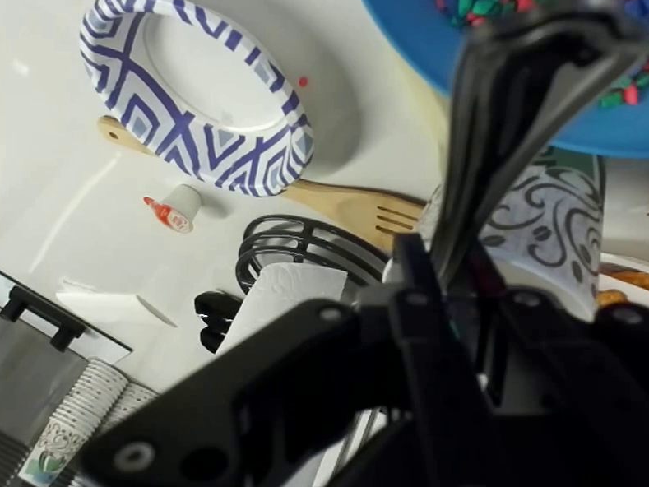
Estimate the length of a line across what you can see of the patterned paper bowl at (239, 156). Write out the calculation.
Actual span ≈ 14.5 cm
Edge pixels: (85, 16), (307, 163)
Span in the image = √((307 − 85)² + (163 − 16)²) = 266 px
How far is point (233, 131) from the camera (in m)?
0.413
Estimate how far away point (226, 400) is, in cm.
9.5
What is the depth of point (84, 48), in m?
0.353
